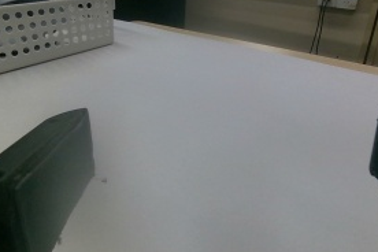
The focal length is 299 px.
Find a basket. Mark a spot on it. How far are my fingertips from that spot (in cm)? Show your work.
Where the fingertips would meet: pixel (228, 117), depth: about 11.2 cm
Basket: pixel (18, 32), depth: about 38.3 cm
Ahead = object depth - fingertip depth = 38.3 - 11.2 = 27.1 cm
Right of the fingertips: about -25.0 cm
Down from the fingertips: about -9.4 cm
Total distance = sqrt(ahead^2 + right^2 + down^2) = sqrt(27.1^2 + (-25.0)^2 + (-9.4)^2) = 38.0 cm
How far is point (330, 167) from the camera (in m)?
0.230
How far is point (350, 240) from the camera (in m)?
0.173
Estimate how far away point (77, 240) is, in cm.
17.2
